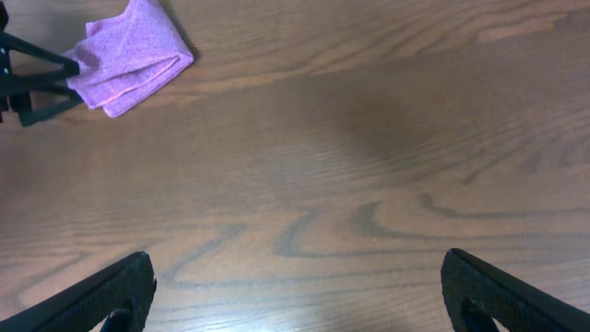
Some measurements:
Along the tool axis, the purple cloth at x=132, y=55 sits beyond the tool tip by 34cm.
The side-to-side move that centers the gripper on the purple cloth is 21cm to the left.
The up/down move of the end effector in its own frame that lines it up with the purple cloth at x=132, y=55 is 4cm up.
